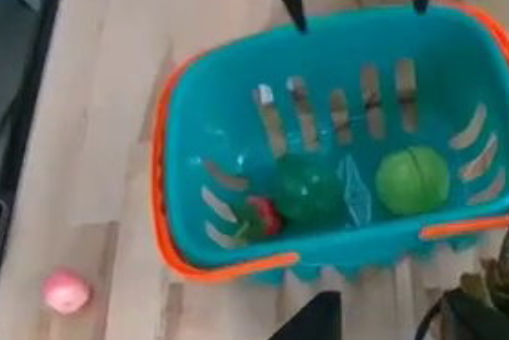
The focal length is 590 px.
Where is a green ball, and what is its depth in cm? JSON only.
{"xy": [413, 179], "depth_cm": 39.3}
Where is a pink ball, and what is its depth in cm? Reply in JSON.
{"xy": [66, 288], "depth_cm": 41.3}
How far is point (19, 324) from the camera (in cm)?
43.3
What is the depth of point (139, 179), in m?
0.475
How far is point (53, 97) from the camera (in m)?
0.527
